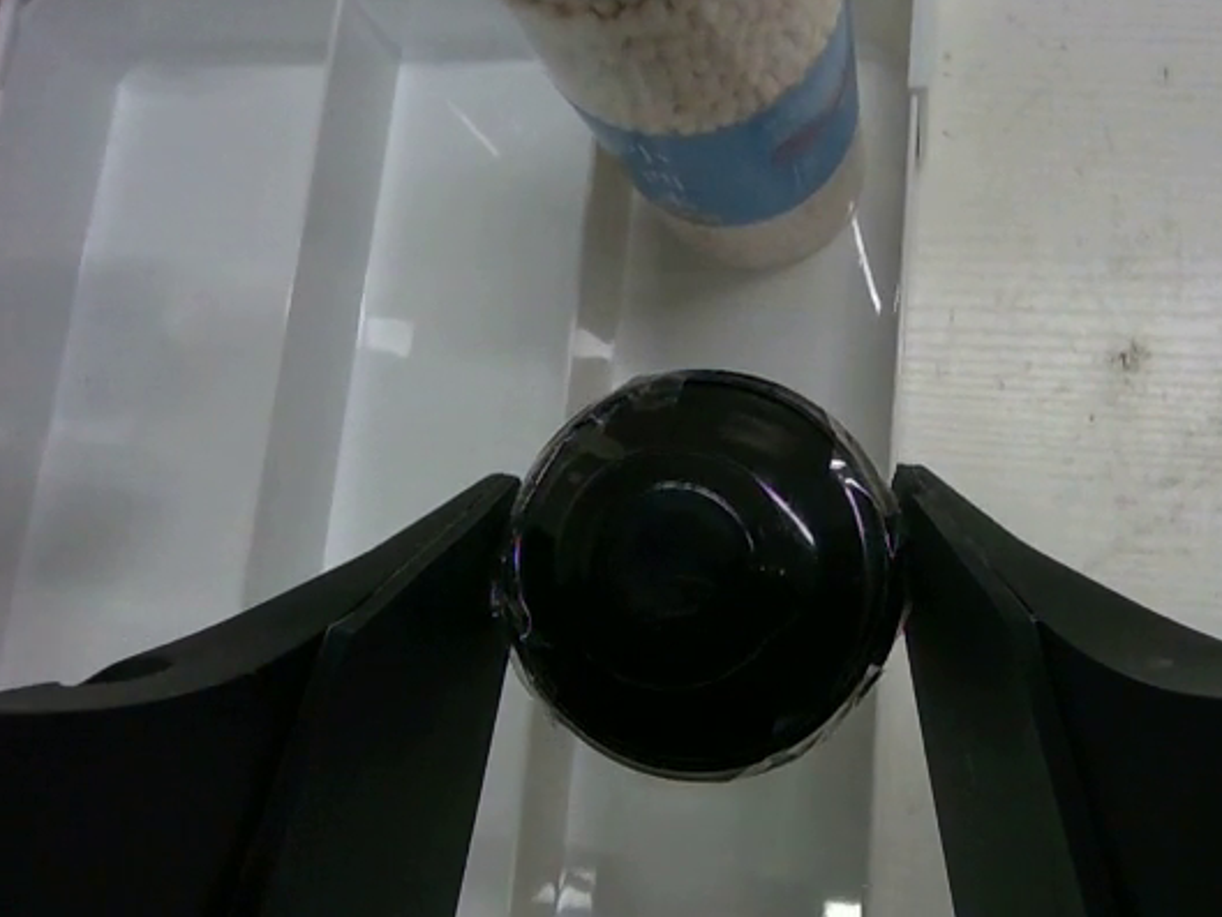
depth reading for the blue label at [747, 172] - 7 inches
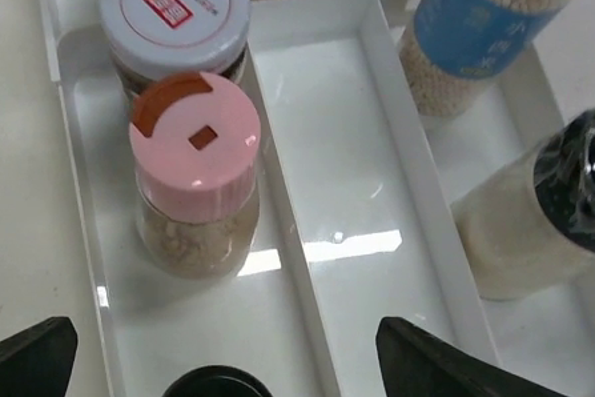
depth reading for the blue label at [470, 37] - 10 inches
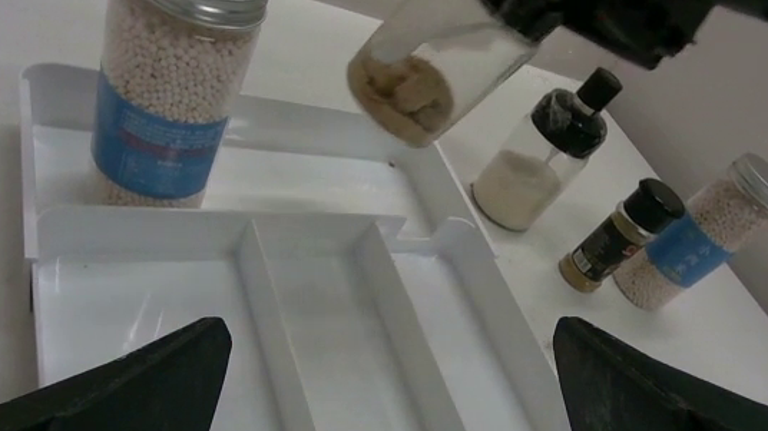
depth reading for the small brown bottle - 16 inches
